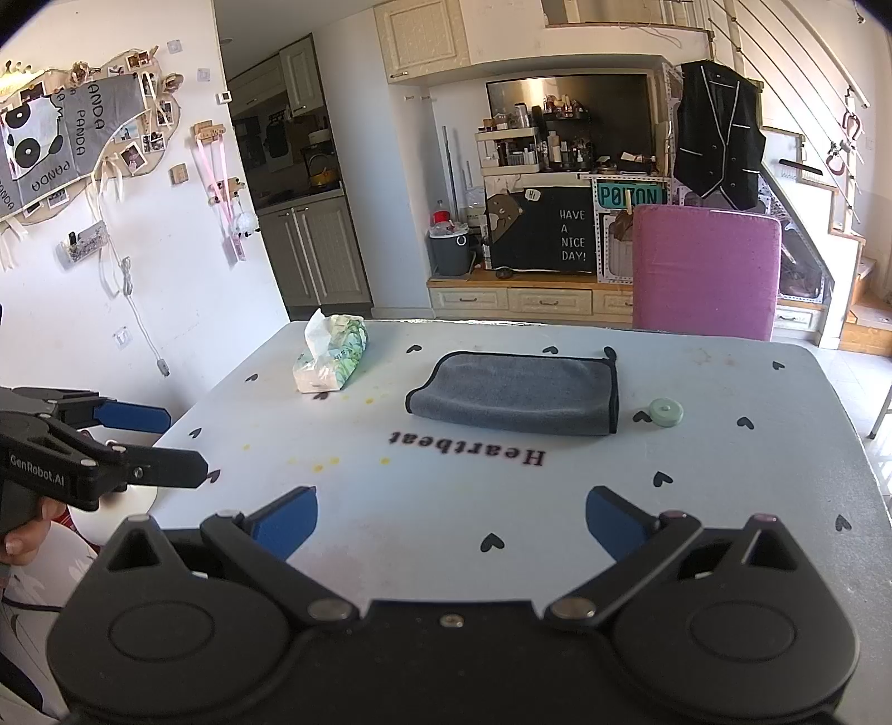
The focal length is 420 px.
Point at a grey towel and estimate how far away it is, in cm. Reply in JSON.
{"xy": [528, 394], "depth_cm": 61.7}
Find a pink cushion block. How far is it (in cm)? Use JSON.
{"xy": [707, 267], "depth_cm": 164.6}
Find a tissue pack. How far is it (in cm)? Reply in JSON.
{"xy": [335, 341], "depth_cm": 74.6}
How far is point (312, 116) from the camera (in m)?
2.249
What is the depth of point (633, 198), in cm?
180.9
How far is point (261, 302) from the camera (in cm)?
143.1
